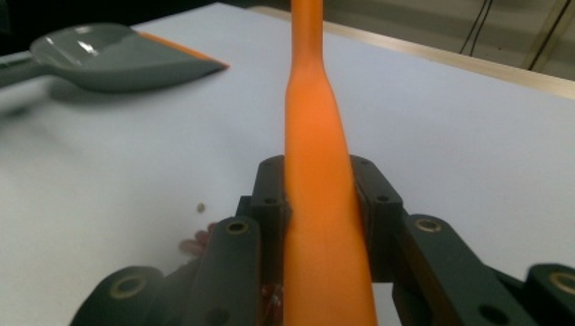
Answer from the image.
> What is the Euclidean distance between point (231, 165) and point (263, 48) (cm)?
22.0
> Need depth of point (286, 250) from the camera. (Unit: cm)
7.7
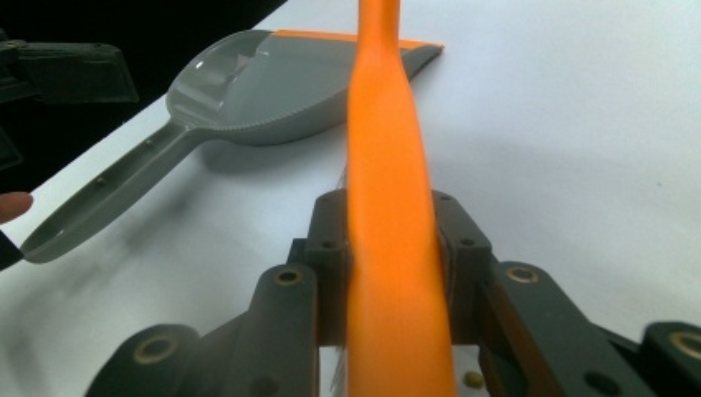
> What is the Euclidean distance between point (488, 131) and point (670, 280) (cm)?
9.6
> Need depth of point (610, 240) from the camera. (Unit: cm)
13.0
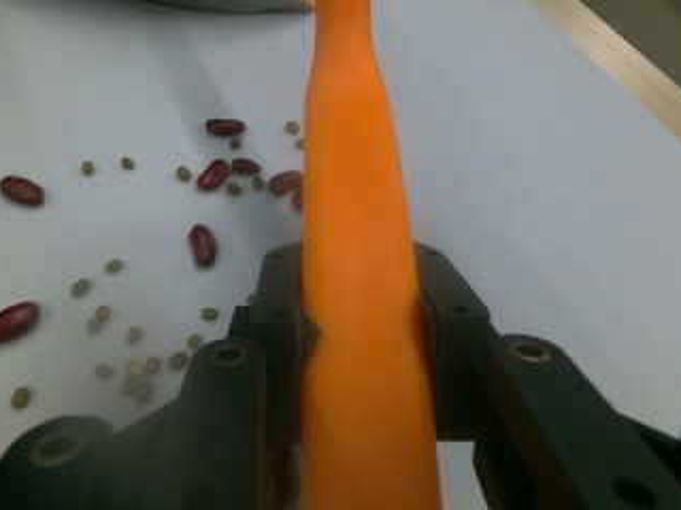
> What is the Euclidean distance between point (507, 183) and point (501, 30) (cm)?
13.1
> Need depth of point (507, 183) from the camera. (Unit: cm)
21.6
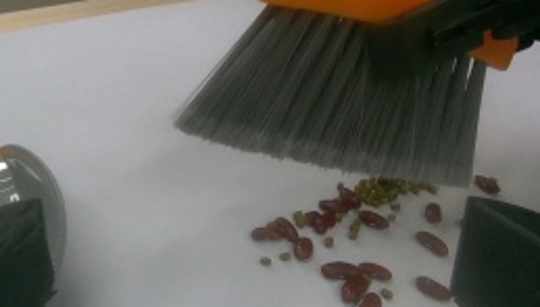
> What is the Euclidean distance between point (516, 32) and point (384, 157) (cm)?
6.4
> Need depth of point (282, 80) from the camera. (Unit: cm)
18.5
